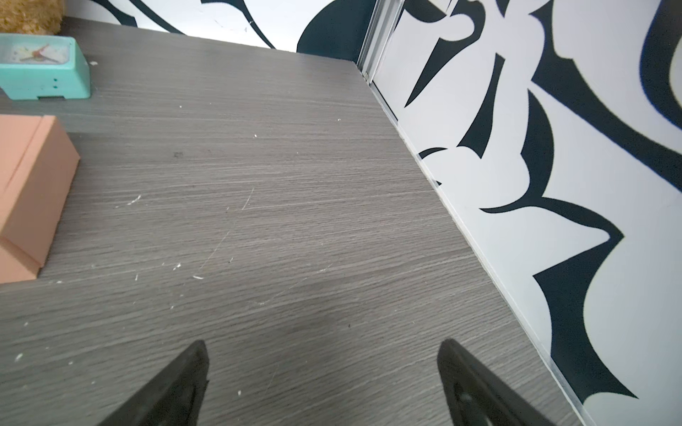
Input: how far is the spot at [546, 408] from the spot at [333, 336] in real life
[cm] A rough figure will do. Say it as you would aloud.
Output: Nineteen centimetres
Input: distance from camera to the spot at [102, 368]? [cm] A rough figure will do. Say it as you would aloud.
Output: Fourteen centimetres
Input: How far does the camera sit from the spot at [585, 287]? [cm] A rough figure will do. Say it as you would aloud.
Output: Twenty-four centimetres
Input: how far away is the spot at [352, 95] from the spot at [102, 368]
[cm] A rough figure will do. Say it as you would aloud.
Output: Forty-two centimetres
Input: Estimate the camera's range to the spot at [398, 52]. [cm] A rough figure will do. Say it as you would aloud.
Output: Forty-six centimetres
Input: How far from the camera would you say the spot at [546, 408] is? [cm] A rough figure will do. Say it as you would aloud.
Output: Twenty centimetres
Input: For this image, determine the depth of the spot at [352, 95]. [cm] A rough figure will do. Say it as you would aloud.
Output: Forty centimetres
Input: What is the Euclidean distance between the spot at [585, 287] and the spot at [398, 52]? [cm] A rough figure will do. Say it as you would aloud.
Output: Forty-four centimetres
